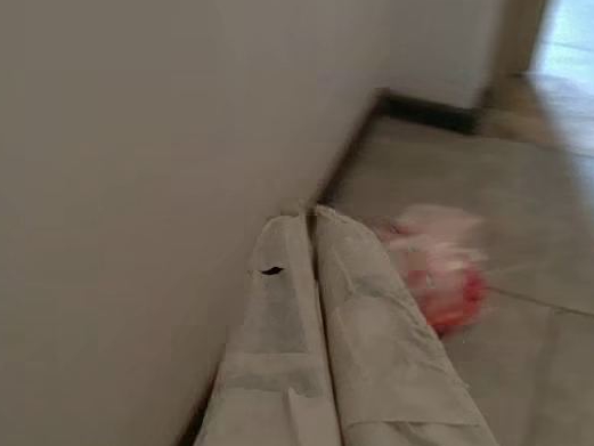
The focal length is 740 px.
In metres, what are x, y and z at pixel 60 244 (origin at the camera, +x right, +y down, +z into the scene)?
(-0.156, 0.015, 0.482)

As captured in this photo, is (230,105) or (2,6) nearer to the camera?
(2,6)

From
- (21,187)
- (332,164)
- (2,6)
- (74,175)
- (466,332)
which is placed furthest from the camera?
(332,164)

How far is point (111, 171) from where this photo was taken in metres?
0.525

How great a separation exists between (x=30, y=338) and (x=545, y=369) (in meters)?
0.710

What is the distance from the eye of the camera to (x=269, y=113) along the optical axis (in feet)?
2.722

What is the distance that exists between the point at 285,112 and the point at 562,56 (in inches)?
35.53

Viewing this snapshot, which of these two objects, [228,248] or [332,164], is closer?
[228,248]

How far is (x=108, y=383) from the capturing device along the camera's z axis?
23.56 inches

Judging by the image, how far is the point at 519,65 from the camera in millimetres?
1467

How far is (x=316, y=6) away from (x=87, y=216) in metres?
0.485

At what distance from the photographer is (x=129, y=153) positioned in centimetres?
54.5

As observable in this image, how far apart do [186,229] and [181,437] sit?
0.278 meters

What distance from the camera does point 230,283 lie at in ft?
2.768

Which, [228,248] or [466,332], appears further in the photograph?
[466,332]

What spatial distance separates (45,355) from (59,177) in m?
0.125

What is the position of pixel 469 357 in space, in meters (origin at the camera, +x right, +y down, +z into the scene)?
(0.223, 0.177, 0.981)

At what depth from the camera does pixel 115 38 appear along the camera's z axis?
491 mm

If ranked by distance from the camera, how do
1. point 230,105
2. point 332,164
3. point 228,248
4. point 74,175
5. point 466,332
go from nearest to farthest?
point 74,175 → point 230,105 → point 228,248 → point 466,332 → point 332,164

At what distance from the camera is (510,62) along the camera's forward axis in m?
1.426

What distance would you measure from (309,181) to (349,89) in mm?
168

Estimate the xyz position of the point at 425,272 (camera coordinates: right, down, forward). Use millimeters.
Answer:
(161, 64, 956)

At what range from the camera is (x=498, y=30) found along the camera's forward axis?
50.67 inches
